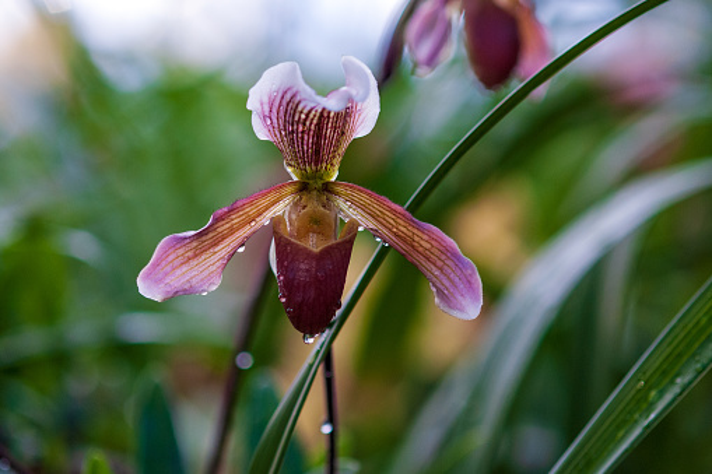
How far into the scene is point x=673, y=339, counting from the camera?
Roughly 253 mm
Nearer to camera: point x=662, y=390, or point x=474, y=34?
Point x=662, y=390
Of the drooping side petal at pixel x=210, y=245 and point x=483, y=386, which sits deeper in the scene?
Point x=483, y=386
Please determine how far apart point x=662, y=390 and the drooping side petal at pixel x=210, y=245 are.
Roughly 125 mm
how far is it point x=673, y=339 to point x=474, y=34
Roughly 147 mm
